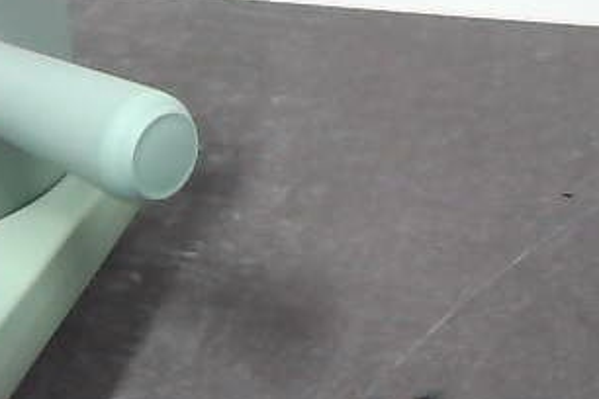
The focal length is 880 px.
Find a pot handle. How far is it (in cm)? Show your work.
Pixel: (116, 133)
Opposite edges: (47, 159), (77, 68)
Span in pixels = √((77 − 47)² + (159 − 68)²) = 96 px
Physical span ≈ 2.7 cm
Depth = focal length × physical span / span in pixels = 880 × 2.7 / 96 = 24.8 cm
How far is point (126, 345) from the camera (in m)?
0.339
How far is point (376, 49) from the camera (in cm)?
63.6
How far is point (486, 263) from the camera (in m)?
0.403
